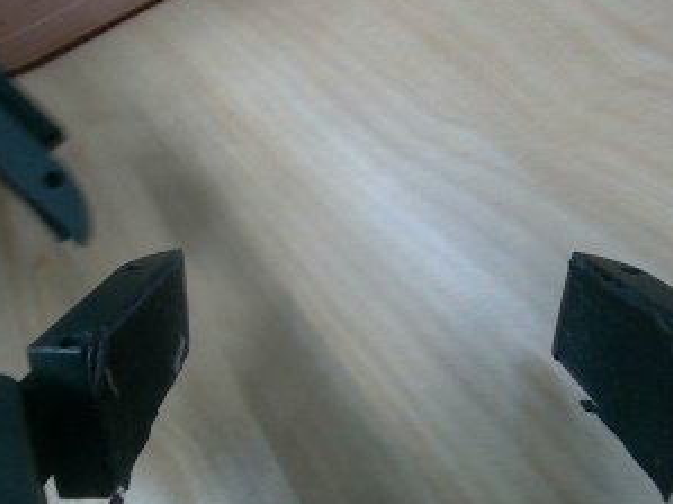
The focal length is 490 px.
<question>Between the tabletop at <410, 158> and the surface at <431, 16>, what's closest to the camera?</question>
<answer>the tabletop at <410, 158></answer>
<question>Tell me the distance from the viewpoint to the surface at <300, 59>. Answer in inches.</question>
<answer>7.1 inches</answer>
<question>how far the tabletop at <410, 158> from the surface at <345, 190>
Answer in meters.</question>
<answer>0.022 meters</answer>
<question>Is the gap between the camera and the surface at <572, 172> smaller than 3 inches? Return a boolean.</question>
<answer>false</answer>
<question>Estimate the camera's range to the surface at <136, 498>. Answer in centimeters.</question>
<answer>11.1 centimeters</answer>
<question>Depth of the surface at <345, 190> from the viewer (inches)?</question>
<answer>5.8 inches</answer>
